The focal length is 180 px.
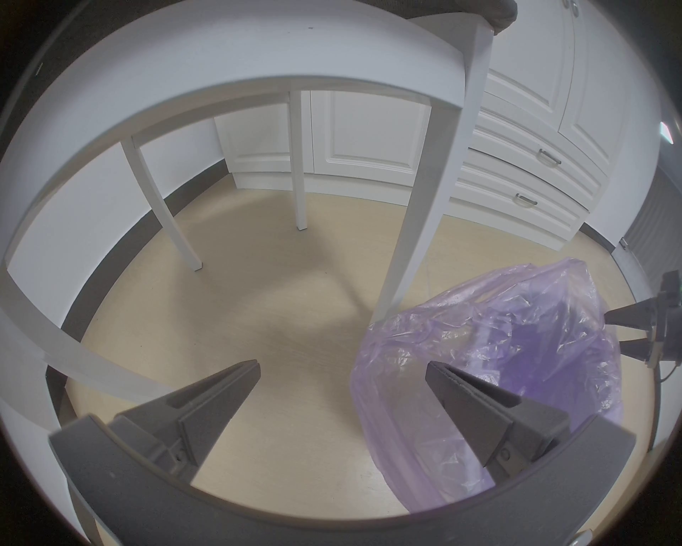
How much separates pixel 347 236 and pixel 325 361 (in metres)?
0.345

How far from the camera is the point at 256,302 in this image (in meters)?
0.379

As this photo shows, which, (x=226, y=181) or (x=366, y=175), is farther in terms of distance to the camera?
(x=226, y=181)

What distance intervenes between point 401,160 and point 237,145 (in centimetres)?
61.3

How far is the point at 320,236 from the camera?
52.3cm

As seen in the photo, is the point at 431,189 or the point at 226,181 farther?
the point at 226,181

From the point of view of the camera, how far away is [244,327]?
341mm

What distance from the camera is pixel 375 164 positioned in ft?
1.827

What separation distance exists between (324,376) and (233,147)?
32.72 inches

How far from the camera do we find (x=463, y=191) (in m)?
0.539

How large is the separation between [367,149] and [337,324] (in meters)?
0.534

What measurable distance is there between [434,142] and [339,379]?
337mm

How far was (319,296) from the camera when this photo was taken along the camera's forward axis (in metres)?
0.396

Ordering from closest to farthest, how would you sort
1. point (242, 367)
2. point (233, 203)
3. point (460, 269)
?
point (242, 367), point (460, 269), point (233, 203)

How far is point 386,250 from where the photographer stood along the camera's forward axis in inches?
19.54

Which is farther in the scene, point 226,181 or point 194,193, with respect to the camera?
point 226,181

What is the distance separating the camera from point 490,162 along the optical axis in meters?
0.429

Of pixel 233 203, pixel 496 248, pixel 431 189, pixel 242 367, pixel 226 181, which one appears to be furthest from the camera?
pixel 226 181

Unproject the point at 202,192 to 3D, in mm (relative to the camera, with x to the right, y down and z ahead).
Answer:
(-688, -403, 736)

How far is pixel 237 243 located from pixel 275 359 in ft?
1.202

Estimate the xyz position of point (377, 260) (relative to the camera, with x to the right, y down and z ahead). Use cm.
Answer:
(9.5, -3.5, 47.1)

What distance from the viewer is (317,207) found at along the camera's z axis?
2.061 feet

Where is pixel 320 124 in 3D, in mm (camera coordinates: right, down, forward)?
(-62, -471, 482)
